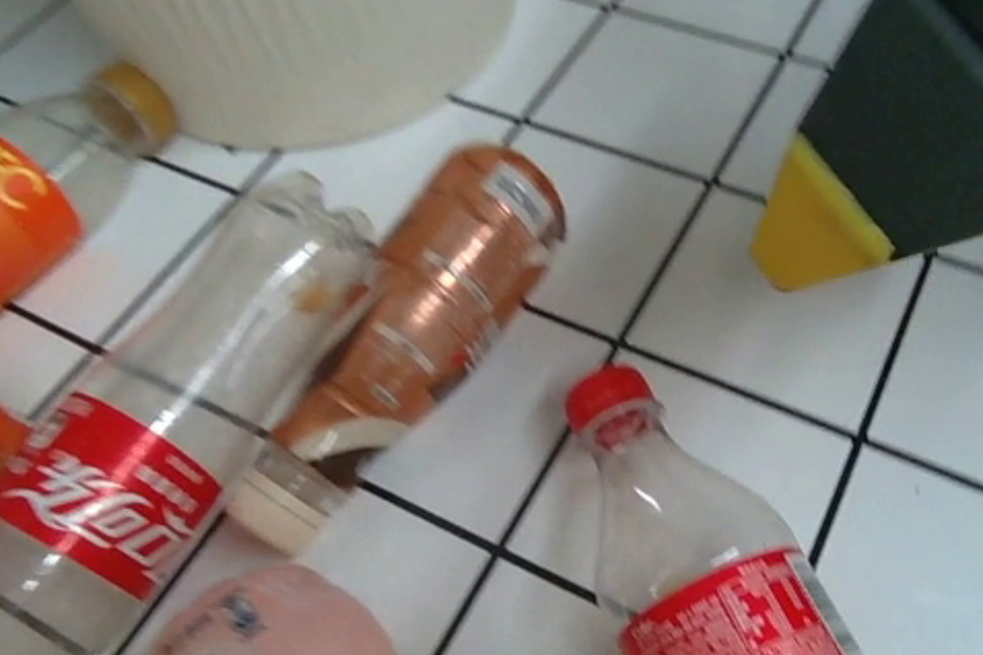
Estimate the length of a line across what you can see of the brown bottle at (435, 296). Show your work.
True size ≈ 16.2 cm
Opposite edges: (258, 537), (532, 165)
Apparent size = √((532 - 258)² + (537 - 165)²) = 462 px
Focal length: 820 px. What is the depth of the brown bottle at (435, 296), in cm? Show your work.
Distance from the camera = focal length × true size / apparent size = 820 × 16.2 / 462 = 28.8 cm
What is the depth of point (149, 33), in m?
0.347
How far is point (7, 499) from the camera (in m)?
0.244
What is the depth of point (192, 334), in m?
0.286
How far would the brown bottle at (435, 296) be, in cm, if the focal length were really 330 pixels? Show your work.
Distance from the camera = focal length × true size / apparent size = 330 × 16.2 / 462 = 11.6 cm
